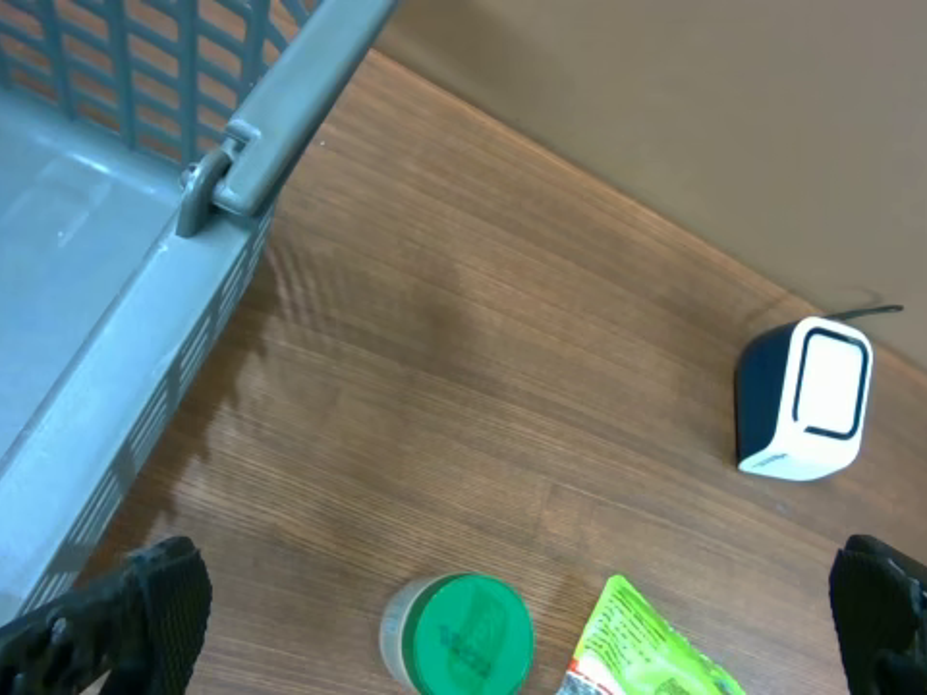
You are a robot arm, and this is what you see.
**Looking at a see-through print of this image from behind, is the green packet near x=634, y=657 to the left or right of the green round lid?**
Left

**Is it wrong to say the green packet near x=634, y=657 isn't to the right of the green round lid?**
Yes

